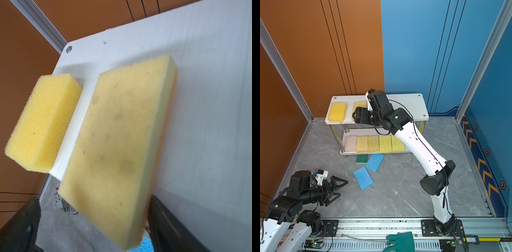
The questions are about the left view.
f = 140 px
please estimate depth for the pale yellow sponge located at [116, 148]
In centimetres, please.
I'd estimate 10.5 centimetres.

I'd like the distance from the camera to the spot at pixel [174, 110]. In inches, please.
4.9 inches or so.

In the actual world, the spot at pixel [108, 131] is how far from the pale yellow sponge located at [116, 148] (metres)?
That's roughly 0.016 metres.

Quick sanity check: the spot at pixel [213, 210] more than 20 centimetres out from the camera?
no

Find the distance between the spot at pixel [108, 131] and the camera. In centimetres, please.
I'd estimate 11.3 centimetres.

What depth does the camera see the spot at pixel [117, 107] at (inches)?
About 4.6 inches.

